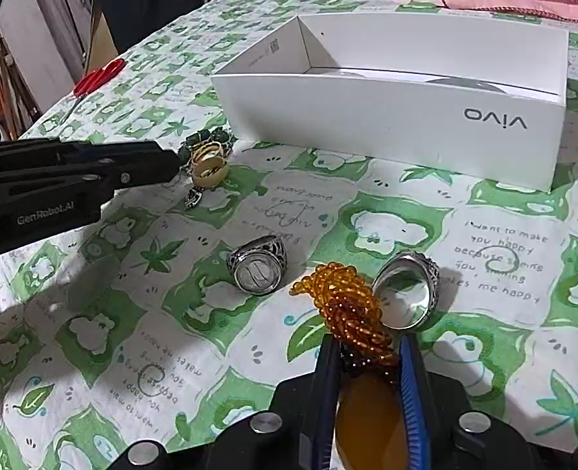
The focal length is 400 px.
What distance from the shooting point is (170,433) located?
12.6cm

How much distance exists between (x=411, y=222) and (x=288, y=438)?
0.109 metres

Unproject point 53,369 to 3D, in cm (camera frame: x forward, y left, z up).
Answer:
(16.2, 11.8, -6.2)

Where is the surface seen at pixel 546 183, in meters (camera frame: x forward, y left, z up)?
(0.144, -0.109, 0.024)

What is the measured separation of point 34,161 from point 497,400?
24.5 cm

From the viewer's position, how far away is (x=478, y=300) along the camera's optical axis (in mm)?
124

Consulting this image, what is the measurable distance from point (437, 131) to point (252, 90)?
102mm

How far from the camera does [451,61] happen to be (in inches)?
8.67

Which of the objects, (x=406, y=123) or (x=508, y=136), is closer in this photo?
(x=508, y=136)

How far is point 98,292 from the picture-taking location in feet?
0.619

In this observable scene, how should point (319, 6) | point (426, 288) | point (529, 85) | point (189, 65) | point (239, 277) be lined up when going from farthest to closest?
point (319, 6) → point (189, 65) → point (529, 85) → point (239, 277) → point (426, 288)

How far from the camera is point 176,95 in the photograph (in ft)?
1.092

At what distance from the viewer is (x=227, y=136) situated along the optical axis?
251 mm

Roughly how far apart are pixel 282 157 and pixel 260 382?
0.418ft

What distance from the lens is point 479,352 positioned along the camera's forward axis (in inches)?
4.41

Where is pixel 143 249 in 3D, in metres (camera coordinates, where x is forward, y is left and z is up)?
(0.199, 0.077, -0.007)

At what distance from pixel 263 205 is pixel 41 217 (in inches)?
4.08

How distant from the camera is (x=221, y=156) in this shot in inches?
8.64

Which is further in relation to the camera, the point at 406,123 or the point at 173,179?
the point at 173,179

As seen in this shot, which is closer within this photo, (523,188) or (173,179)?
(523,188)

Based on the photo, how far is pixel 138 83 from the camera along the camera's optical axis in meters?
0.406

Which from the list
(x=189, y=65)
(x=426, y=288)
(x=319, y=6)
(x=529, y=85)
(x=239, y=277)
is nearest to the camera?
(x=426, y=288)

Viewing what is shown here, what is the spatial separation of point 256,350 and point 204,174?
0.363 ft
